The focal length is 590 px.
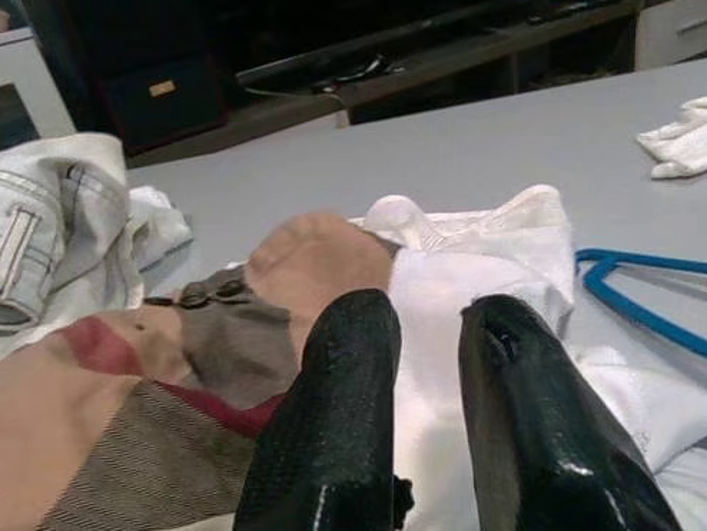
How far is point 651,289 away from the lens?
0.924 ft

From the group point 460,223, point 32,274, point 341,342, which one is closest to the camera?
point 341,342

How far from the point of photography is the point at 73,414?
0.139 meters

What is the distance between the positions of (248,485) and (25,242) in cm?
30.2

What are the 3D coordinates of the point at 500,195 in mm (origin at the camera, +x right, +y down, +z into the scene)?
(108, -52, 427)

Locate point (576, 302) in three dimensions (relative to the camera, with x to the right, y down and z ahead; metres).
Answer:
(0.111, 0.019, 0.284)

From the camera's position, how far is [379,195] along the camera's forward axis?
18.88 inches

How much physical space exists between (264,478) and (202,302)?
0.515 feet

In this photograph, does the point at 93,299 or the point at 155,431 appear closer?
the point at 155,431

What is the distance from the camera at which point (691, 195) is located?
363mm

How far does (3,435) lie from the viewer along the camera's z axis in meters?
0.135

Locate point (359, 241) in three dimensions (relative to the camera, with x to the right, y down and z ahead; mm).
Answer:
(2, -9, 221)

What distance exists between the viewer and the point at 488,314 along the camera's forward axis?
8.8 cm

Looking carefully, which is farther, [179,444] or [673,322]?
[673,322]

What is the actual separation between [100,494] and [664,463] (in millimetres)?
157

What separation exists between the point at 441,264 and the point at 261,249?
2.96 inches

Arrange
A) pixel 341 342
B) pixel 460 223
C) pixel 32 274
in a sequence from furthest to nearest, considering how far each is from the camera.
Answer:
1. pixel 460 223
2. pixel 32 274
3. pixel 341 342

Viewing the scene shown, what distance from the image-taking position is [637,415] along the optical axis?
6.99 inches

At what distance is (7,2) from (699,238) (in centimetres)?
139.8

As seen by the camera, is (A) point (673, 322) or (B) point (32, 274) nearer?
(A) point (673, 322)

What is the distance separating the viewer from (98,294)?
364 mm

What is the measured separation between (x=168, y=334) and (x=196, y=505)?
70mm

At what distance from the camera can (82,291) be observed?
355 mm
